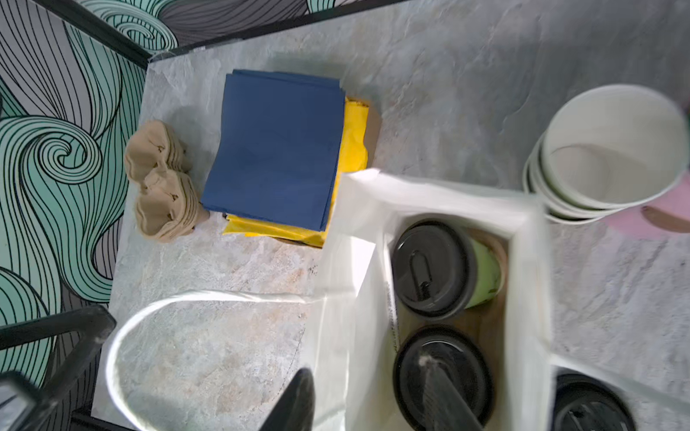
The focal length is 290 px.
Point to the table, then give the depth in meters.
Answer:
(479,52), 0.419 meters

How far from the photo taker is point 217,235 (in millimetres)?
558

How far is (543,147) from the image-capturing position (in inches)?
8.78

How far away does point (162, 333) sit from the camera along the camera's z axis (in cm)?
57.2

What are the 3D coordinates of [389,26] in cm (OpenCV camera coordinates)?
(7.6, -29.6, 48.6)

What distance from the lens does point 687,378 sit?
0.276m

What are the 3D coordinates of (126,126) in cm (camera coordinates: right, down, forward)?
(-50.4, -19.6, 72.8)

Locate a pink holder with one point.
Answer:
[681,214]

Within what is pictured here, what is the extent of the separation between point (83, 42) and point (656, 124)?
932 millimetres

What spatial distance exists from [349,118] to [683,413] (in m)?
0.504

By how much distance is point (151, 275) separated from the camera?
60.7cm

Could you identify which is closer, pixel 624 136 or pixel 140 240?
pixel 624 136

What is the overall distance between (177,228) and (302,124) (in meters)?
0.271

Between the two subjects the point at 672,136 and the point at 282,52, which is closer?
the point at 672,136

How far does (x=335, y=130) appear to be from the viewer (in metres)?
0.441

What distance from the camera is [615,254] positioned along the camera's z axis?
0.317 metres

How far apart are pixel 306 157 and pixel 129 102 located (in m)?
0.551

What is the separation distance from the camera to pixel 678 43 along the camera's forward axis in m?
0.324

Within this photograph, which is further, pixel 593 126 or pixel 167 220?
pixel 167 220

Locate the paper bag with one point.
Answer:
(529, 277)
